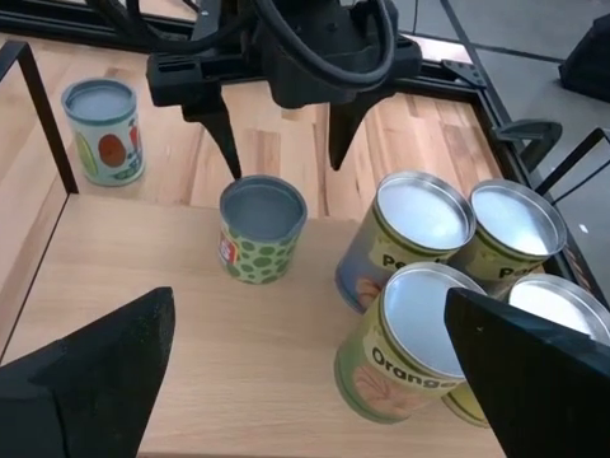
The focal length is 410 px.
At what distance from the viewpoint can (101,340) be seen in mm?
71

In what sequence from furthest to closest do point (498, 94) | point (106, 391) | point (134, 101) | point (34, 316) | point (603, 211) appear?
point (498, 94) > point (603, 211) > point (134, 101) > point (34, 316) > point (106, 391)

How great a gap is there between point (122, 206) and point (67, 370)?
0.310 meters

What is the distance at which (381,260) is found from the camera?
0.279 metres

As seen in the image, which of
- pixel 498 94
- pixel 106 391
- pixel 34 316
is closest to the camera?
pixel 106 391

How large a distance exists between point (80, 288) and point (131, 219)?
0.234 ft

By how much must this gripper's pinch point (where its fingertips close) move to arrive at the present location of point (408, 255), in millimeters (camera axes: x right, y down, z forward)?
(62, -2, 155)

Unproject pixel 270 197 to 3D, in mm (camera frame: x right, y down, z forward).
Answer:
(-27, -23, 309)

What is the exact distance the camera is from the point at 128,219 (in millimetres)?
336

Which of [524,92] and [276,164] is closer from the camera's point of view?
[276,164]

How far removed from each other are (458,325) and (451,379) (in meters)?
0.125

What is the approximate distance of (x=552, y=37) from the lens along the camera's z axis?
313.6cm

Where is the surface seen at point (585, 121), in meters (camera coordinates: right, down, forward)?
(1.609, -0.618, 2.468)

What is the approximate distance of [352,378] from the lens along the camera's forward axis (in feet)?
0.877

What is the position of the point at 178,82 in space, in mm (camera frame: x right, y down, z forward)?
(-74, -86, 236)

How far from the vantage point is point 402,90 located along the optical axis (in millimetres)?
626

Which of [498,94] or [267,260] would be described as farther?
[498,94]

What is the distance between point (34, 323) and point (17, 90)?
13.38 inches

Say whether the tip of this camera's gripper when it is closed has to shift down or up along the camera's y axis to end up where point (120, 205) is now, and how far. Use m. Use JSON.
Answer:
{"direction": "up", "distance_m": 0.039}

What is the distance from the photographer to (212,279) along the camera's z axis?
0.322 meters

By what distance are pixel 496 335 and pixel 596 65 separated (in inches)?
123.13

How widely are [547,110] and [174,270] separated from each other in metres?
2.719

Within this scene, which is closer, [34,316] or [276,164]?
[34,316]

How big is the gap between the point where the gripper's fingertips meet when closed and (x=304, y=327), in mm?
213

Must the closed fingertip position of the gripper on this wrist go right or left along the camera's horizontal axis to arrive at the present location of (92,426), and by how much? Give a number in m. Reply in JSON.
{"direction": "left", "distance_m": 0.038}

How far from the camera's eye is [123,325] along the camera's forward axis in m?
0.079

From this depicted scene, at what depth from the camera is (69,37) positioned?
543 millimetres
